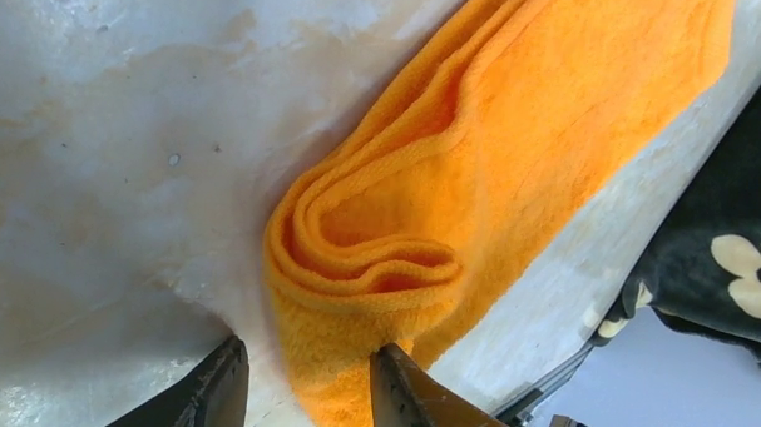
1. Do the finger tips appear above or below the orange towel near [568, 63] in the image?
Below
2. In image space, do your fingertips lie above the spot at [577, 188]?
No
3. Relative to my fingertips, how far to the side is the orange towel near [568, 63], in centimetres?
Right by 7.7 centimetres
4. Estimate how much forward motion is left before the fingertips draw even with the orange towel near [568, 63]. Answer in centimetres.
6.8 centimetres
